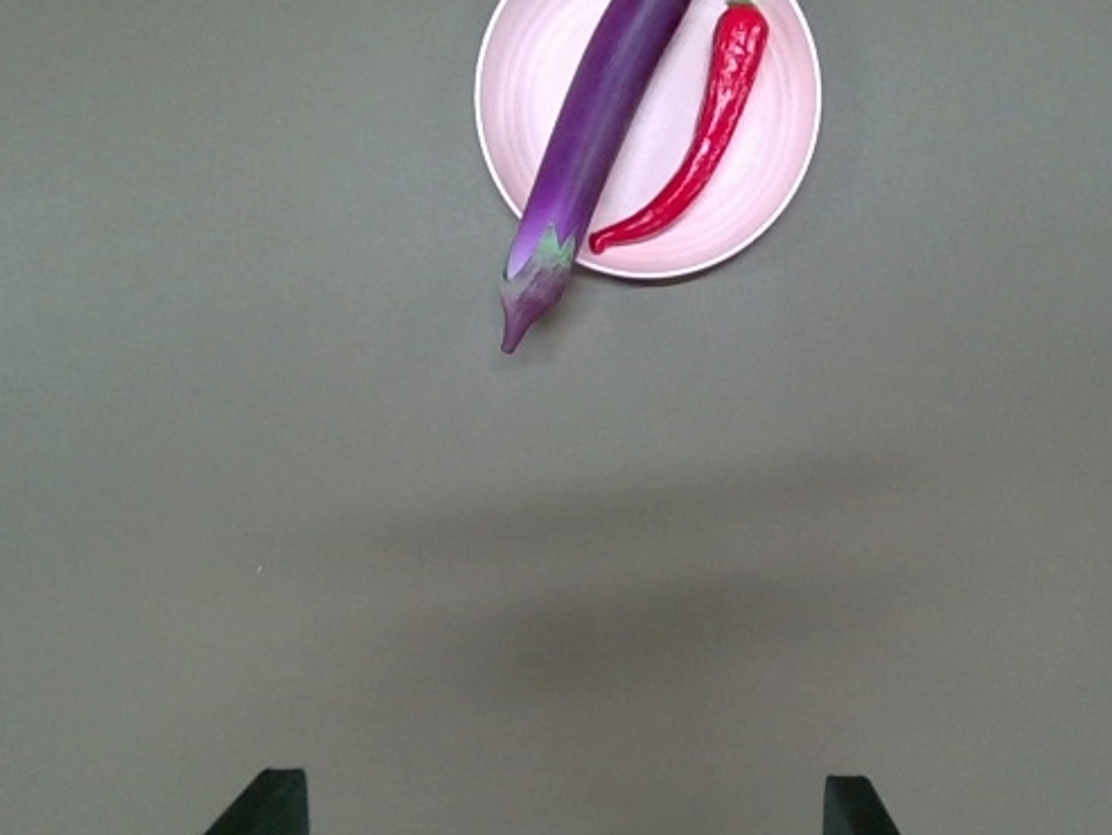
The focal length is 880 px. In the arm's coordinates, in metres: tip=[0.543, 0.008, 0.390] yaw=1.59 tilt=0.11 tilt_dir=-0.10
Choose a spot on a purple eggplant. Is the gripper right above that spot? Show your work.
Purple eggplant: pixel (641, 21)
Spot straight below the gripper: (617, 435)
Offset right in the image ~ 0.020 m
Offset up in the image ~ 0.235 m
Image right, in the arm's axes = (cos(yaw), sin(yaw)) = (cos(1.59), sin(1.59)) = (-0.019, 1.000)
Image up, in the arm's axes = (-sin(yaw), cos(yaw)) = (-1.000, -0.019)
Move = offset right * image right + offset up * image up = 0.020 * (-0.019, 1.000) + 0.235 * (-1.000, -0.019) = (-0.235, 0.016) m
New position = tip + move = (0.543, 0.008) + (-0.235, 0.016) = (0.308, 0.024) m
Distance to move = sqrt((-0.235)**2 + 0.016**2) = 0.236 m
Lined up (within 0.02 m)? 0.236 >= 0.02, so no
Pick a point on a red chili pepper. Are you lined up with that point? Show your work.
Red chili pepper: pixel (740, 34)
Spot straight below the gripper: (617, 435)
Offset right in the image ~ 0.075 m
Offset up in the image ~ 0.230 m
Image right, in the arm's axes = (cos(yaw), sin(yaw)) = (cos(1.59), sin(1.59)) = (-0.019, 1.000)
Image up, in the arm's axes = (-sin(yaw), cos(yaw)) = (-1.000, -0.019)
Move = offset right * image right + offset up * image up = 0.075 * (-0.019, 1.000) + 0.230 * (-1.000, -0.019) = (-0.231, 0.071) m
New position = tip + move = (0.543, 0.008) + (-0.231, 0.071) = (0.312, 0.079) m
Distance to move = sqrt((-0.231)**2 + 0.071**2) = 0.242 m
Lined up (within 0.02 m)? 0.242 >= 0.02, so no
